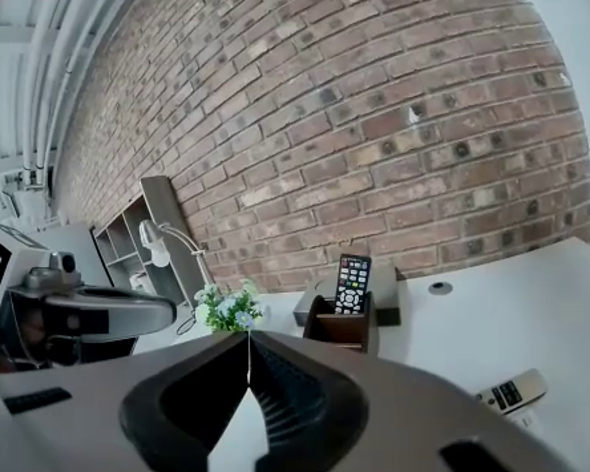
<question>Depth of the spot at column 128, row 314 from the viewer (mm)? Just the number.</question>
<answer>111</answer>
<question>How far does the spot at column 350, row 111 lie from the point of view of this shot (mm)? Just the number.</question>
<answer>466</answer>
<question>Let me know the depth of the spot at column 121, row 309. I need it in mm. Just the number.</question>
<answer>108</answer>
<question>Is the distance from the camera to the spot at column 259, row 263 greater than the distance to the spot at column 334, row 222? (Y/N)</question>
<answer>Y</answer>
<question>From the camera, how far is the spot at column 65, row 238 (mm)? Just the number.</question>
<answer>980</answer>
